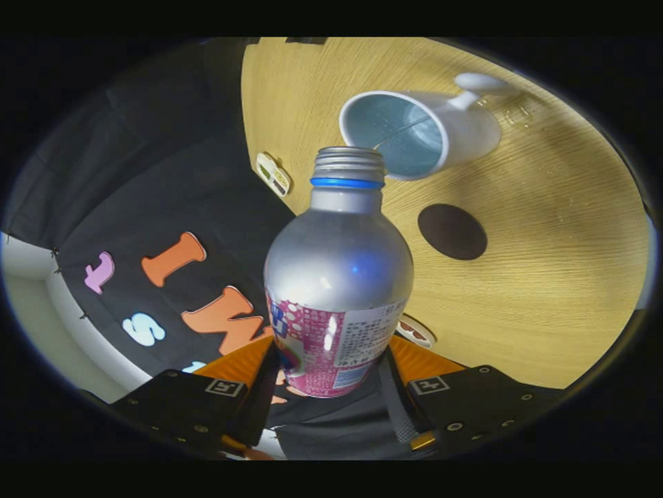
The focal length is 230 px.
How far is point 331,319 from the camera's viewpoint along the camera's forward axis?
0.076 m

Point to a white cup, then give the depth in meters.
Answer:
(418, 131), 0.145 meters

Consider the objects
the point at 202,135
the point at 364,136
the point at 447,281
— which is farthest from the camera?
the point at 202,135

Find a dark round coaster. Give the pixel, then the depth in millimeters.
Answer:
(452, 232), 224 millimeters

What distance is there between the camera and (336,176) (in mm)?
76

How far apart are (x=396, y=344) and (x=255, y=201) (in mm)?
672

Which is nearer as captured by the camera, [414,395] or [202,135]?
[414,395]

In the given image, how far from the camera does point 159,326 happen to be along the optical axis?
22.27 inches

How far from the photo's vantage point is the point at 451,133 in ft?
0.290

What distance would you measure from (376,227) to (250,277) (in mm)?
672

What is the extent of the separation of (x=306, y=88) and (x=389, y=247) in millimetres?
277

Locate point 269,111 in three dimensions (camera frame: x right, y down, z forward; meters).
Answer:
(-0.107, -0.288, 0.326)

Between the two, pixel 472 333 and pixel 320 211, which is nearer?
pixel 320 211

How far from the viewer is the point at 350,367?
3.78 inches

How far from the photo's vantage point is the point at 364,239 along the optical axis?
0.076 m

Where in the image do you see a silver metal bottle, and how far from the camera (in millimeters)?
(338, 277), 73 millimeters

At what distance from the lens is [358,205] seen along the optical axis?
0.260ft

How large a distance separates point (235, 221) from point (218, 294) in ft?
0.892

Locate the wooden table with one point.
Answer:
(550, 277)

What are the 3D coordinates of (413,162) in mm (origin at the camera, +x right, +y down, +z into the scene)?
(56, -67, 136)

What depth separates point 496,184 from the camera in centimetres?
14.1
